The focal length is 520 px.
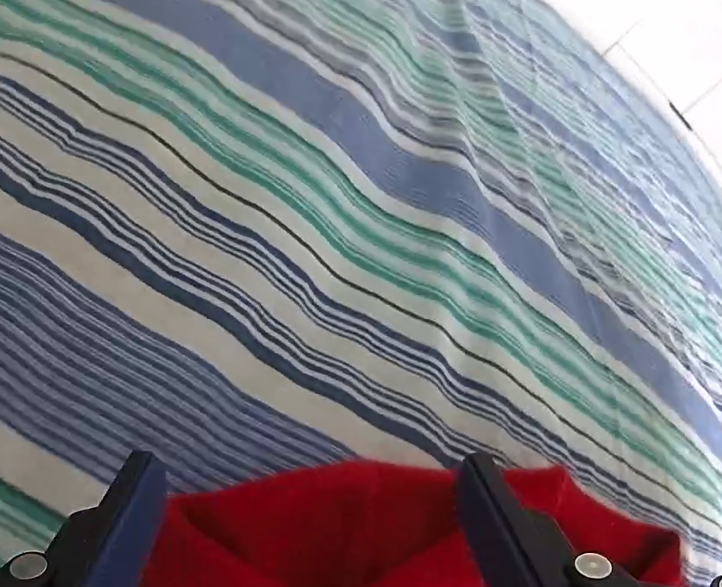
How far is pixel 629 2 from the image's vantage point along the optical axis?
1447 mm

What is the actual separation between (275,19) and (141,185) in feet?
0.60

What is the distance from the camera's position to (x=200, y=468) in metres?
0.15

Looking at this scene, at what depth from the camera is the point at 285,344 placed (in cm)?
19.5

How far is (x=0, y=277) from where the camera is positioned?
0.455 ft

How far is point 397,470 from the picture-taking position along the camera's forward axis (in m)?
0.18

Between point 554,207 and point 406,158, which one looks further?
point 554,207

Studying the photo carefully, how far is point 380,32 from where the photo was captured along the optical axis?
0.39m

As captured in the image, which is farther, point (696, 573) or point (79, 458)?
point (696, 573)

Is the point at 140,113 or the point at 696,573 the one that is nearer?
the point at 140,113

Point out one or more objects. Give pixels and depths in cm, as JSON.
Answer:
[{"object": "striped bedspread", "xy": [231, 170], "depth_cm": 21.9}]

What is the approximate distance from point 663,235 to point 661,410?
31.9 cm

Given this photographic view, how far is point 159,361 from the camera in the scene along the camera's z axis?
16.1 centimetres

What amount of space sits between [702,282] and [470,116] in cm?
43.0

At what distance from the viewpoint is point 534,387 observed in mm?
267

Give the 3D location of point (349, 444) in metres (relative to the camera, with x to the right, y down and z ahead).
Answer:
(-0.004, 0.056, 0.190)

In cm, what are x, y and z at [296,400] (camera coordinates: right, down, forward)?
(-2.3, 3.9, 18.6)

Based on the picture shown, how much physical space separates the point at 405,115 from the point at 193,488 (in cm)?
27.2
